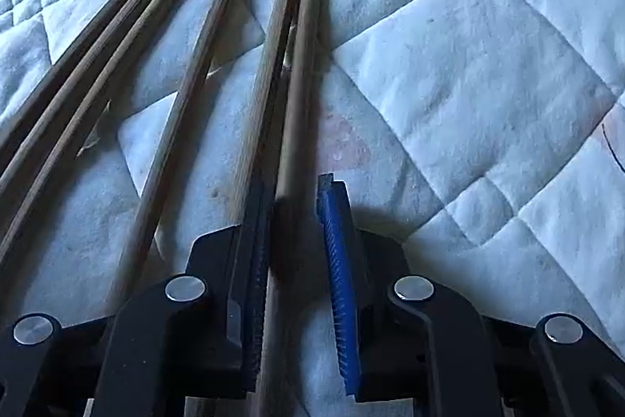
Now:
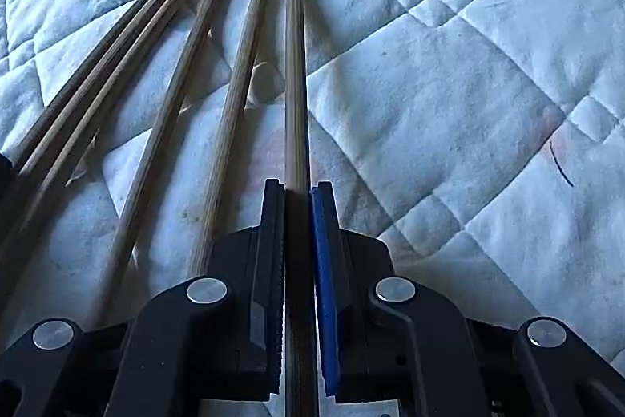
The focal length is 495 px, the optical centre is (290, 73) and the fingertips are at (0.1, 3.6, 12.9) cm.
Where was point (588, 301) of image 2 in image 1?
out of view
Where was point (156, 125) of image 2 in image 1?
[181, 90]
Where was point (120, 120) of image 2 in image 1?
[139, 83]
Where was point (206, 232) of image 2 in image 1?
[236, 214]
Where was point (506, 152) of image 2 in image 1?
[559, 133]
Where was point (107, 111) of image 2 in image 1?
[124, 73]
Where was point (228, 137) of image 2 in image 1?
[261, 107]
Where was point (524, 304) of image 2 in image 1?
[577, 297]
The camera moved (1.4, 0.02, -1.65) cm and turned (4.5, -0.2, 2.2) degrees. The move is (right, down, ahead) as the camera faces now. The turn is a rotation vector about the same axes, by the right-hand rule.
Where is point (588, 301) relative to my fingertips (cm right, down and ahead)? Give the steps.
Same point in image 1: out of view, so can't triangulate
Depth by eye ~ 11.3 cm
Right of the camera ~ 8.6 cm
Down from the camera ~ 6.6 cm
Offset = (right, down, depth) - fingertips = (8.6, 6.6, 11.3) - (0.1, 3.6, 12.9) = (8.5, 3.0, -1.6) cm
Would closing now pinch that exact spot? no
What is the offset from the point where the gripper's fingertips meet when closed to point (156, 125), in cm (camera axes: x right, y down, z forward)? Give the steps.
Same point in image 1: (181, 90)
Lens distortion: too large to triangulate
Depth by eye ~ 17.1 cm
Right of the camera ~ -4.8 cm
Down from the camera ~ 1.9 cm
Offset = (right, down, depth) - fingertips = (-4.8, 1.9, 17.1) - (0.1, 3.6, 12.9) = (-4.9, -1.7, 4.2) cm
Would closing now pinch that exact spot? no
